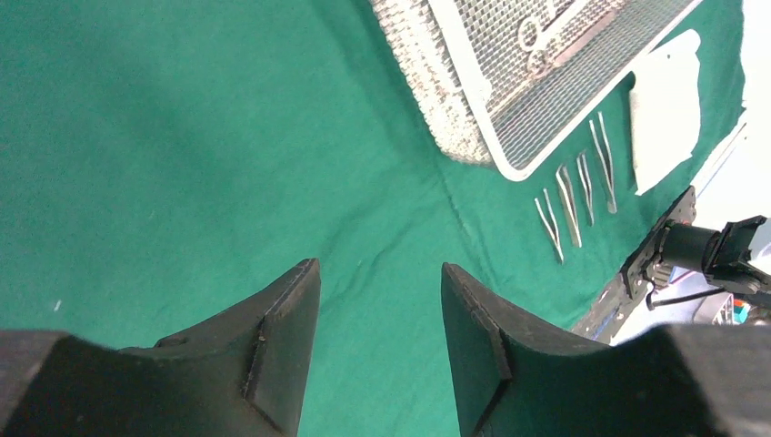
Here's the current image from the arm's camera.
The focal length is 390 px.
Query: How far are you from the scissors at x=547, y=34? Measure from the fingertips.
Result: about 30.8 centimetres
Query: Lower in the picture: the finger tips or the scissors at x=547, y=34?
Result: the finger tips
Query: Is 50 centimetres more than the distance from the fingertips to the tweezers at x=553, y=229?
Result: yes
